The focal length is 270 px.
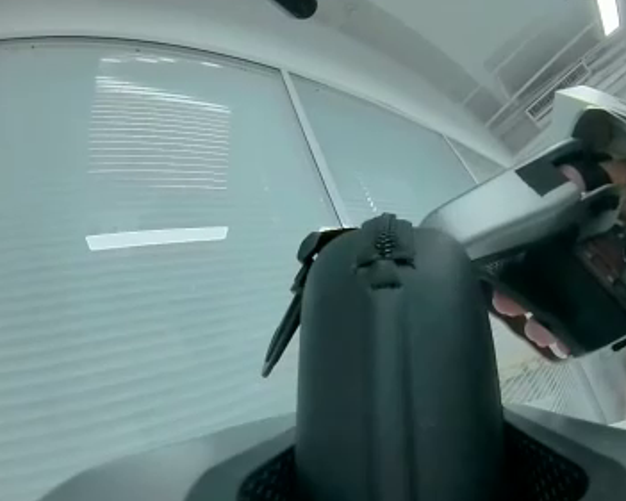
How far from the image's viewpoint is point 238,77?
88.4cm

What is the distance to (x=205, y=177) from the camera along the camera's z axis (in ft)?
2.020

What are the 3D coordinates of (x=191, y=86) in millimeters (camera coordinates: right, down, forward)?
(-380, -472, 765)

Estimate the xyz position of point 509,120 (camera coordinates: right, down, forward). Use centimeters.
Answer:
(229.6, -175.5, 261.5)

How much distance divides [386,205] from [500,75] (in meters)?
2.791

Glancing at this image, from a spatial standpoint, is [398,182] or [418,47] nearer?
[398,182]

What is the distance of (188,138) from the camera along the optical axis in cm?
65.5

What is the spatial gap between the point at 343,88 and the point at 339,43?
765 millimetres

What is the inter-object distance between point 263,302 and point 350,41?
2081 mm

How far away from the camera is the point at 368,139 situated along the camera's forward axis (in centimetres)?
100.8

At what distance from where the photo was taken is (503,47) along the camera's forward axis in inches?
73.29

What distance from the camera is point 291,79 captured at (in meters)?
1.021

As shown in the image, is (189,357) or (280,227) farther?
(280,227)

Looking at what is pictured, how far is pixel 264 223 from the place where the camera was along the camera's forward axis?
61.1 centimetres

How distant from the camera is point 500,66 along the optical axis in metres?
2.068

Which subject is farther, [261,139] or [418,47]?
[418,47]

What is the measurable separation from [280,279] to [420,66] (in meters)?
2.526
